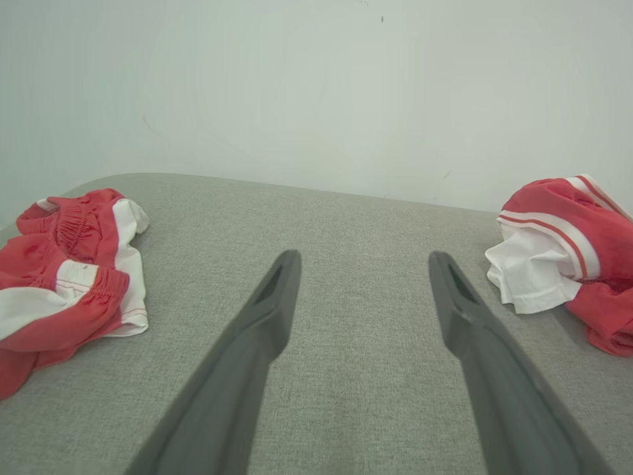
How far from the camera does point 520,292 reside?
25.6 centimetres

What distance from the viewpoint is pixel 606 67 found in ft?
1.702

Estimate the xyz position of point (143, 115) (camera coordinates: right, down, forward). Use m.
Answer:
(-0.317, -0.225, 0.616)

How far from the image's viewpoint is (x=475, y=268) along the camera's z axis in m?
0.313

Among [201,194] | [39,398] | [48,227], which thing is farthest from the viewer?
[201,194]

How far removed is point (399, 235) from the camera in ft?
1.169

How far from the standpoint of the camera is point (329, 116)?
0.595 meters

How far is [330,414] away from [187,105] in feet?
1.924

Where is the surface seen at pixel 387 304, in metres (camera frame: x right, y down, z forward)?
(0.058, 0.055, 0.262)

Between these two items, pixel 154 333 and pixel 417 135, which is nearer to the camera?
pixel 154 333

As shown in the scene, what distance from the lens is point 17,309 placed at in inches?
7.33

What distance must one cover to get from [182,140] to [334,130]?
28.9 centimetres

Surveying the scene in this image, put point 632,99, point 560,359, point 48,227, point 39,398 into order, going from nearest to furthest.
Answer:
point 39,398 < point 560,359 < point 48,227 < point 632,99

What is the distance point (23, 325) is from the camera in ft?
0.595

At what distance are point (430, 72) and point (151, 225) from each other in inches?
19.98

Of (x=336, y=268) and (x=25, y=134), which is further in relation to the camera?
(x=25, y=134)

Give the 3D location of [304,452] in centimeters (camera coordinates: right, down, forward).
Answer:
(-0.6, 11.7, 17.9)

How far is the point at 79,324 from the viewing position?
20.1cm

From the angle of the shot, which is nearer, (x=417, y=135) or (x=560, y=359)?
(x=560, y=359)

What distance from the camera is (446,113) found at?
57.9 cm

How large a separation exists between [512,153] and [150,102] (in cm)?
69.9

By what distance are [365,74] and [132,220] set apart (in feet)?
1.466

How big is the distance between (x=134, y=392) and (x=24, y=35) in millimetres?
687
